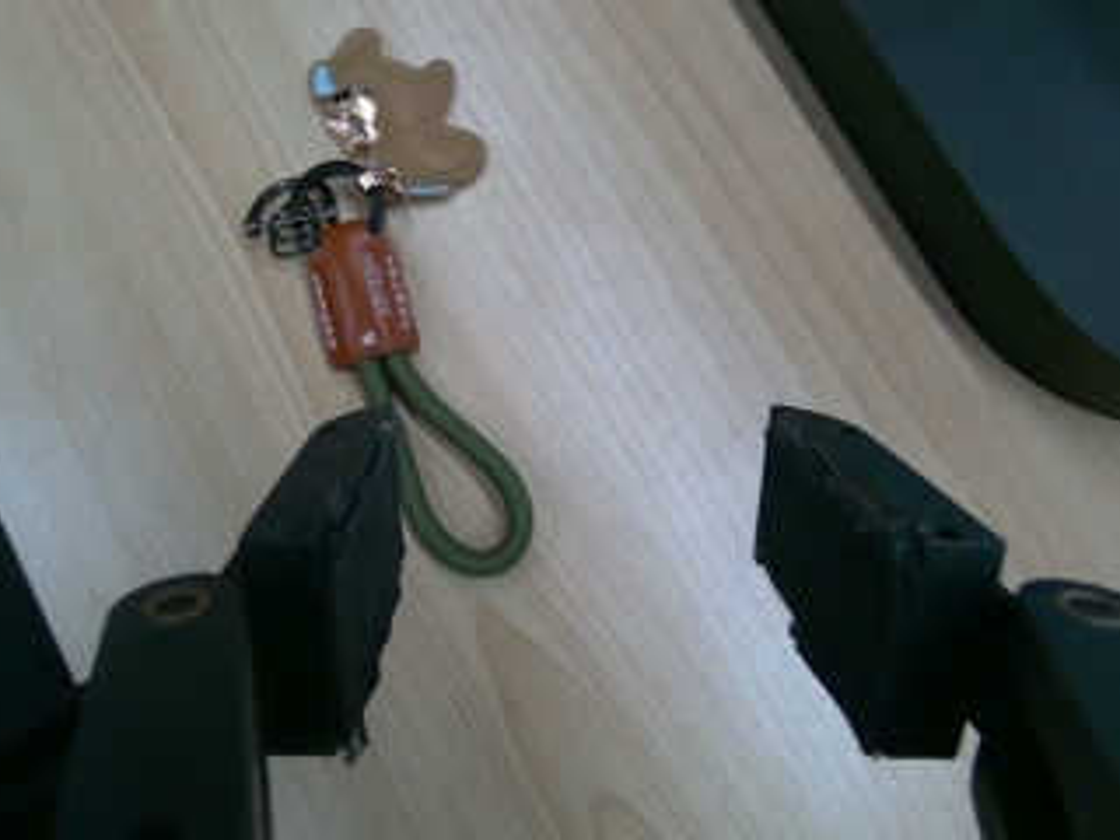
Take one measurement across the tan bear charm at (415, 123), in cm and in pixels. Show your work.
Real span ≈ 5.6 cm
Edges: (341, 49), (470, 178)
Span in pixels = √((470 − 341)² + (178 − 49)²) = 182 px
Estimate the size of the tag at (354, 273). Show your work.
Real span ≈ 3.7 cm
Edges: (343, 226), (375, 355)
Span in pixels = √((375 − 343)² + (355 − 226)²) = 133 px
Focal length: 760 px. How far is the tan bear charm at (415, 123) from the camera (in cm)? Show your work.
Distance = focal length × real span ÷ span in pixels = 760 × 5.6 ÷ 182 = 23.4 cm
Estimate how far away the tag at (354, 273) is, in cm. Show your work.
Distance = focal length × real span ÷ span in pixels = 760 × 3.7 ÷ 133 = 21.1 cm
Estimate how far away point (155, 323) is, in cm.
21.1
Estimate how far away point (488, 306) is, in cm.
21.6
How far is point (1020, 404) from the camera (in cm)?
21.6
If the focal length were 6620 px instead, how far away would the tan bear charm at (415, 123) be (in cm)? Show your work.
Distance = focal length × real span ÷ span in pixels = 6620 × 5.6 ÷ 182 = 203.7 cm
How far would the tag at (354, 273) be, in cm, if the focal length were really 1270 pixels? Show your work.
Distance = focal length × real span ÷ span in pixels = 1270 × 3.7 ÷ 133 = 35.3 cm
